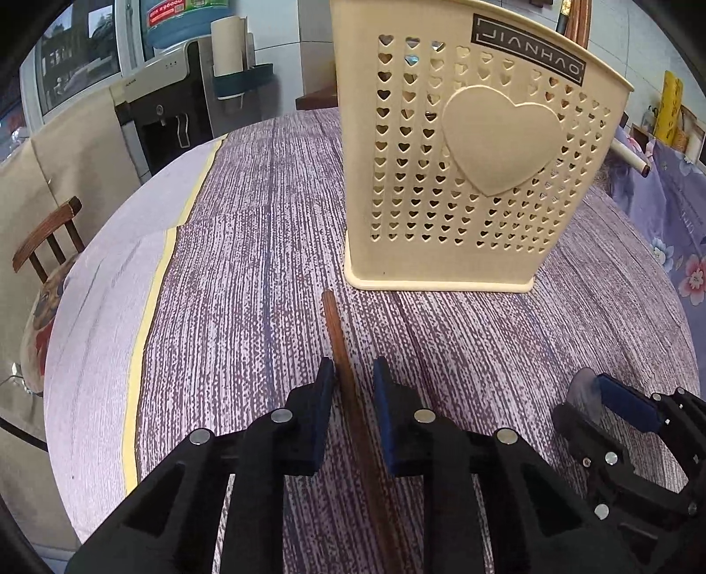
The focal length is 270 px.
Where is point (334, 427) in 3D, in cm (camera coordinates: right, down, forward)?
(-0.9, 5.9, 11.2)

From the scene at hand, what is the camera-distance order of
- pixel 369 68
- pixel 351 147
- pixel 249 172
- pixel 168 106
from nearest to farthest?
1. pixel 369 68
2. pixel 351 147
3. pixel 249 172
4. pixel 168 106

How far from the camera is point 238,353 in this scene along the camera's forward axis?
134 mm

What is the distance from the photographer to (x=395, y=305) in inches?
6.03

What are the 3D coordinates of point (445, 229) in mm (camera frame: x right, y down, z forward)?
(47, -34, 129)

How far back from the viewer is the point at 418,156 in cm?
9.5

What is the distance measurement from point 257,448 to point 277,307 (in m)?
0.099

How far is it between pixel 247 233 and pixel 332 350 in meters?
0.121

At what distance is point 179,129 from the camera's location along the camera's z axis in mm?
526

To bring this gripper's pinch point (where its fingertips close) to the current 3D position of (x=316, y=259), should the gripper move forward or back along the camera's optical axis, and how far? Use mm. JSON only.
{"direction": "forward", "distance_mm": 46}

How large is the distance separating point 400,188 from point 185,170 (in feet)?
1.099

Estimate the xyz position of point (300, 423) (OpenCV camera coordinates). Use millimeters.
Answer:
(-17, 40, 77)

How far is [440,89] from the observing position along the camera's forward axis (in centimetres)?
7.1

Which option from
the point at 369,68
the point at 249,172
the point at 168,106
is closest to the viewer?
the point at 369,68

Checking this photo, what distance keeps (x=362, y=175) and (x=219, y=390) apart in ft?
0.402

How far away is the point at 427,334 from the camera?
0.461 ft

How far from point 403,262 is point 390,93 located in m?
0.091

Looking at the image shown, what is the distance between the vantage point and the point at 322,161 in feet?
0.896

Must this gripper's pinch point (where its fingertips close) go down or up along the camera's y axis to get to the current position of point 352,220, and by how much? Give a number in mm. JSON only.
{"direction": "up", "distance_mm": 71}

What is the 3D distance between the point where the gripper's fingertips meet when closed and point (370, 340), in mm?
17

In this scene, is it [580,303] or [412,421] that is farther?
[580,303]

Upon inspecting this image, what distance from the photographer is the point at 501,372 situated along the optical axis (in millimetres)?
125

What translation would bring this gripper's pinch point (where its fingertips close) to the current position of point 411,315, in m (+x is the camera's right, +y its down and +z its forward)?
(0.032, -0.024, 0.018)

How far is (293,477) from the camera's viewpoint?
3.81 inches

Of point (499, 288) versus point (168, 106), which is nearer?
point (499, 288)

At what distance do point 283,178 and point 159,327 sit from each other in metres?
0.187

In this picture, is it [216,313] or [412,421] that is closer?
[412,421]
